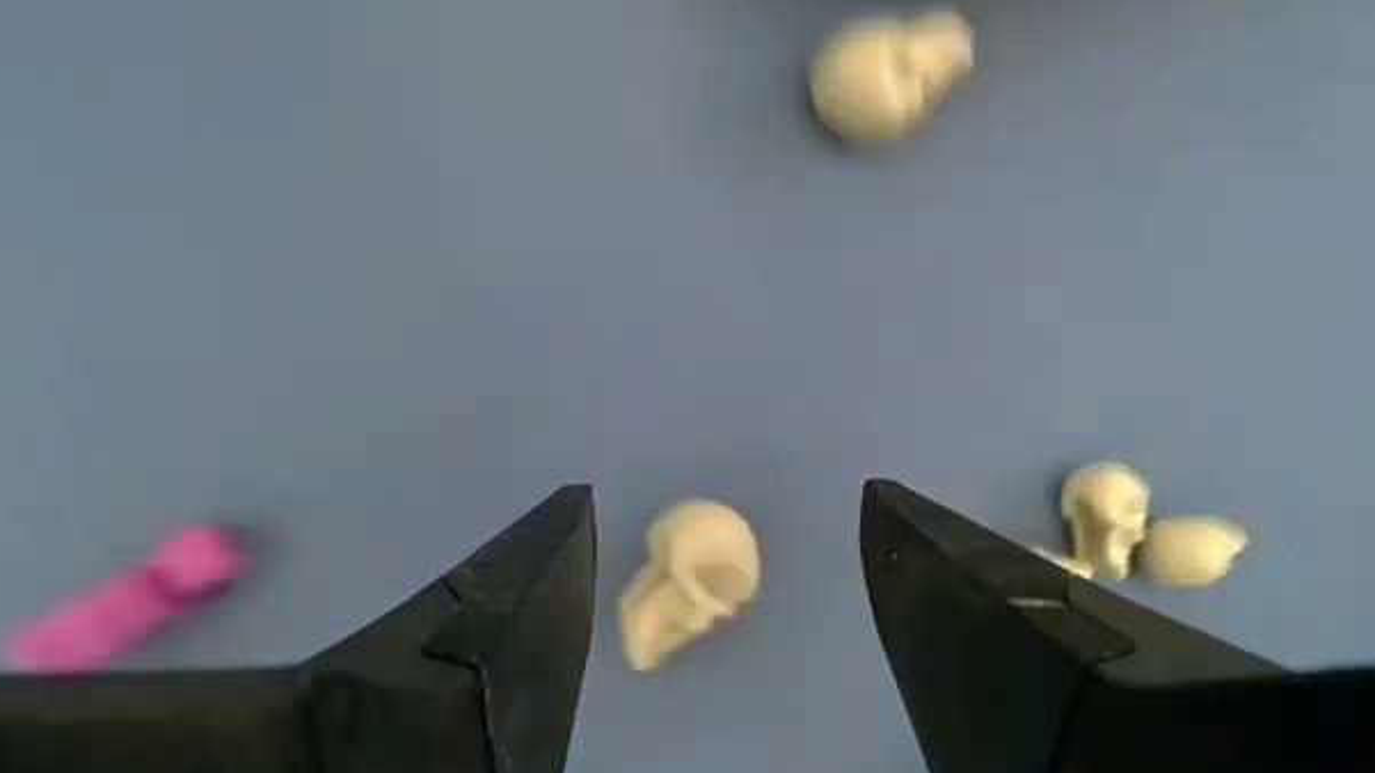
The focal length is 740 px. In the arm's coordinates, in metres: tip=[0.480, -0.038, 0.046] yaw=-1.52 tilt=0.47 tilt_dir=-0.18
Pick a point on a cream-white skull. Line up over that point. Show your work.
Cream-white skull: at (696, 579)
Spot straight below the gripper: (686, 513)
Offset right in the picture ≈ 0.001 m
Offset up in the picture ≈ -0.012 m
Picture right, in the arm's axes = (cos(yaw), sin(yaw)) = (cos(-1.52), sin(-1.52)) = (0.051, -0.999)
Picture up, in the arm's axes = (-sin(yaw), cos(yaw)) = (0.999, 0.051)
Move = offset right × picture right + offset up × picture up = 0.001 × (0.051, -0.999) + (-0.012) × (0.999, 0.051) = (-0.012, -0.002) m
Target = tip + move = (0.480, -0.038) + (-0.012, -0.002) = (0.468, -0.040) m
Length of the move = √((-0.012)² + (-0.002)²) = 0.012 m
Lined up to begin with (within 0.02 m)? 0.012 < 0.02, so yes
